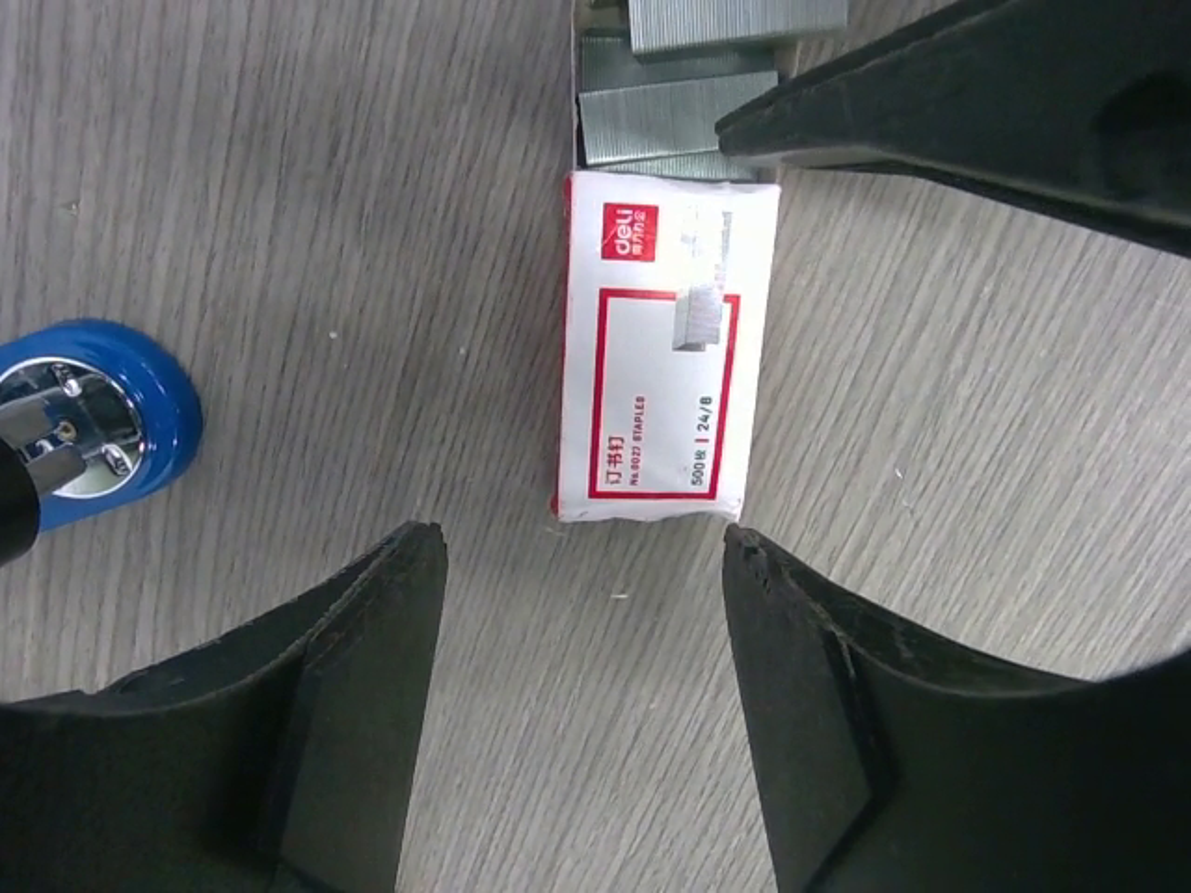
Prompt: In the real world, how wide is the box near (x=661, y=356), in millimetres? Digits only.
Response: 38

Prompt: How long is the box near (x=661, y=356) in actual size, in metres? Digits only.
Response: 0.066

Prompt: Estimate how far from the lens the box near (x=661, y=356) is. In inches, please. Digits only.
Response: 5.5

